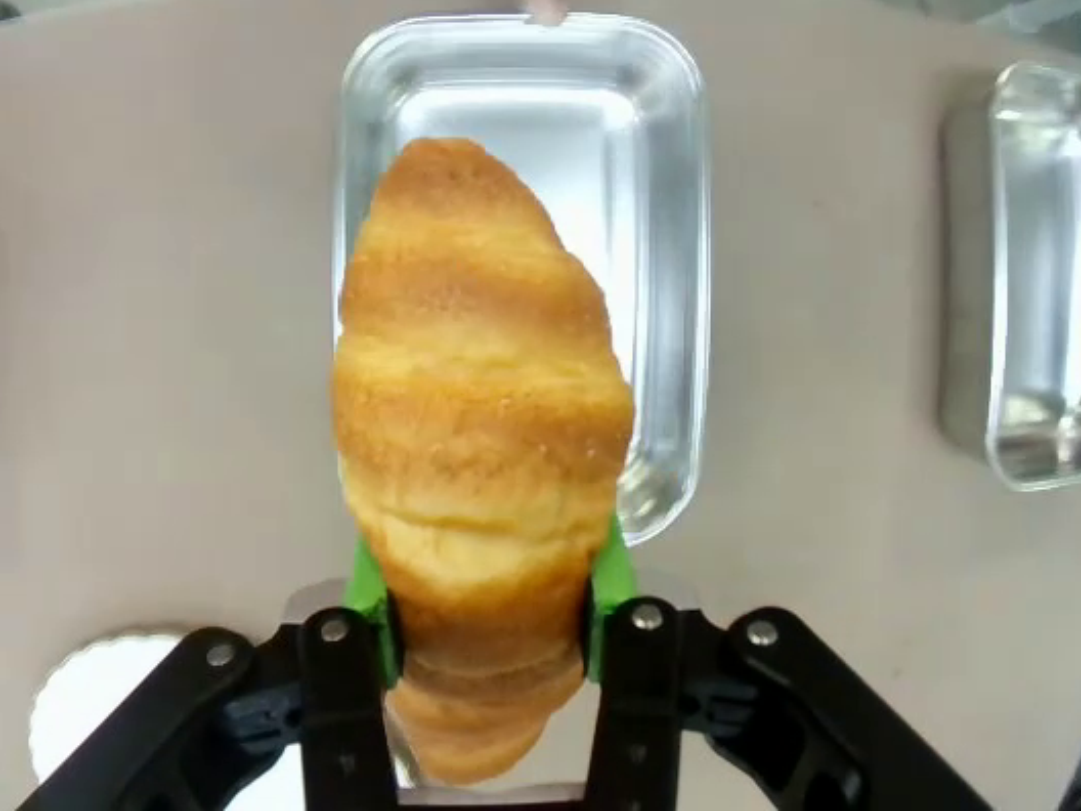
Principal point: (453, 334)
[request] Taking the camera as the origin, where is the bread? Express it as x, y, z in millimeters along x right, y down, z forward.
[reply] (4, 9, 112)
